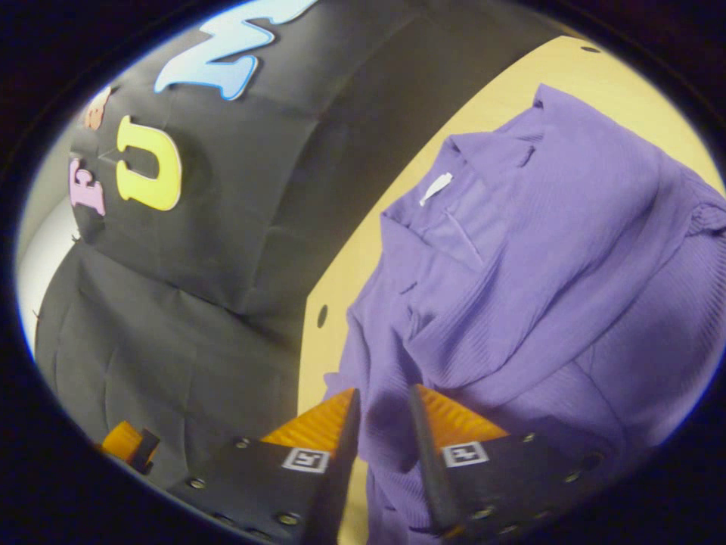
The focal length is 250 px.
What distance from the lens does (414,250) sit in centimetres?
24.6

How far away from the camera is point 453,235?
8.59 inches

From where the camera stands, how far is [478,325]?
13.2 centimetres

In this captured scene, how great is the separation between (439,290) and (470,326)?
2.51 inches

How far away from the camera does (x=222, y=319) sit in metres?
0.69

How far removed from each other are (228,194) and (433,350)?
525mm

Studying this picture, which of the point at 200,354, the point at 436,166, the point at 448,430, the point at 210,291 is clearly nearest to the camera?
the point at 448,430

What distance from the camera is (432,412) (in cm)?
9.6

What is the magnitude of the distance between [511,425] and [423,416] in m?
0.06

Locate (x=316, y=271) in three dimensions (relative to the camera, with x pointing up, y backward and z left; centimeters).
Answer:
(0.4, -64.7, 12.5)

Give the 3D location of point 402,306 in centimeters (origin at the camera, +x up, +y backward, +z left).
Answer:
(-3.8, -23.2, -3.9)

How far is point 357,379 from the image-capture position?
24.4cm

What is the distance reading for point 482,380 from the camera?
121 millimetres

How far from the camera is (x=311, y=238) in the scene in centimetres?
56.4

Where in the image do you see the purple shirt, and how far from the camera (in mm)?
(544,250), 108 mm

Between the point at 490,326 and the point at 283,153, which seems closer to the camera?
the point at 490,326

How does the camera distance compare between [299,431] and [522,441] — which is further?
[299,431]

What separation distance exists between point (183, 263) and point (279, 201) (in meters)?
0.40
